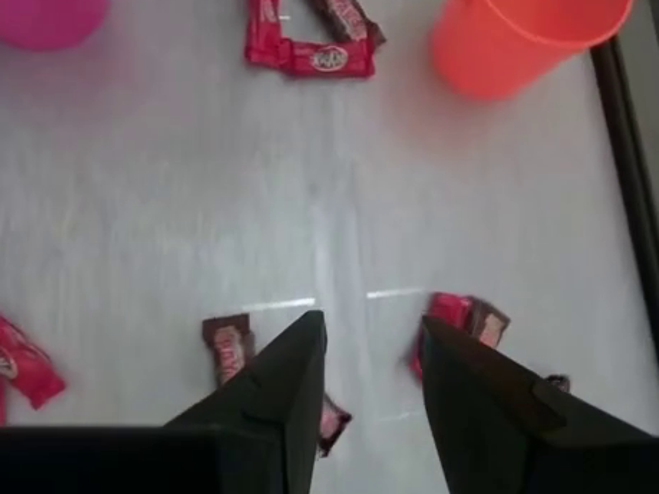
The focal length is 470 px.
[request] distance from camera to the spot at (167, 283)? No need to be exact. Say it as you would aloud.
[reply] Fifteen inches.
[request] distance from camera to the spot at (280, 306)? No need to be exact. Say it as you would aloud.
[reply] Fifteen inches.
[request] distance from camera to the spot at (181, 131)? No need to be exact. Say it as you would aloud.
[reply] Sixteen inches.
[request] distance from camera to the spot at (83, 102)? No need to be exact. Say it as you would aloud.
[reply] Fifteen inches.
